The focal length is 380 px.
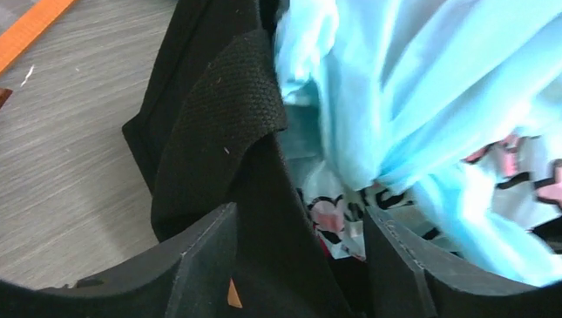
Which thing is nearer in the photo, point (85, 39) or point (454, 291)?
point (454, 291)

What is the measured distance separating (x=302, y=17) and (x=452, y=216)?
0.099 m

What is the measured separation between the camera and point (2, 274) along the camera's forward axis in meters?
0.324

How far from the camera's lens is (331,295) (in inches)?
5.59

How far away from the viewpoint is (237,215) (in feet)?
0.511

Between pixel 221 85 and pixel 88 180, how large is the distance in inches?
11.17

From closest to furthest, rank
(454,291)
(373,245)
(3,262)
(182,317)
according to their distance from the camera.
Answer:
(454,291) → (182,317) → (373,245) → (3,262)

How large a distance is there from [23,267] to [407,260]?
1.171 ft

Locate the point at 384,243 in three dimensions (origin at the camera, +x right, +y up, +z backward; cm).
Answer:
(3.0, -2.4, -10.5)

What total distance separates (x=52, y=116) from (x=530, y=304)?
0.418 metres

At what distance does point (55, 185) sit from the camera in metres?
0.359

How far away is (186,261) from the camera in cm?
8.9

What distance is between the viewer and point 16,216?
13.36 inches

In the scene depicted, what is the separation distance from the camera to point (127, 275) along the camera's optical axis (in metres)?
0.077

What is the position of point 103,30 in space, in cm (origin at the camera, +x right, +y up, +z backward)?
(-19.1, 13.8, -41.8)

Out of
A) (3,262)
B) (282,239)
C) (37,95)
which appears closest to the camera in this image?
(282,239)

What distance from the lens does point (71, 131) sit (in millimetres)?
377

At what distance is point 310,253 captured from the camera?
0.140 metres

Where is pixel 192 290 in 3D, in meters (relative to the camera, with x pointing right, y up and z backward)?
(-0.021, -0.032, -0.092)

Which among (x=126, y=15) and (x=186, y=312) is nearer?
(x=186, y=312)

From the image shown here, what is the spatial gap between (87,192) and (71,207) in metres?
0.019

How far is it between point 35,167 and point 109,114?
8.3 centimetres

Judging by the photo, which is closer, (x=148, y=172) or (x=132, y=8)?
(x=148, y=172)
